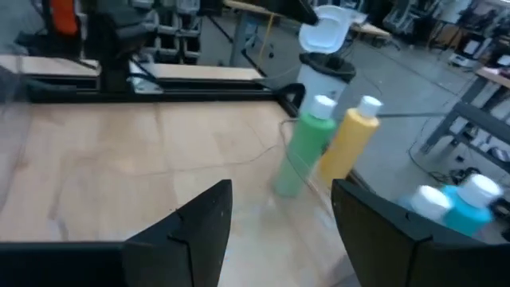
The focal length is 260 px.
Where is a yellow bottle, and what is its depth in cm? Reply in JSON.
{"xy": [360, 123], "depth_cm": 37.5}
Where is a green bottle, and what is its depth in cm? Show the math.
Location: (315, 126)
Opposite edges: (291, 139), (321, 155)
Apparent span = sqrt((321 - 291)^2 + (155 - 139)^2) = 34 px
Real span: about 4.6 cm
Distance from the camera = focal length * real span / apparent span = 260 * 4.6 / 34 = 35.2 cm
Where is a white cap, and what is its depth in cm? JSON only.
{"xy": [431, 203], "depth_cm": 23.1}
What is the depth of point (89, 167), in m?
0.362
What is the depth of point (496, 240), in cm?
176.8
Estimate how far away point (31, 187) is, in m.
0.317
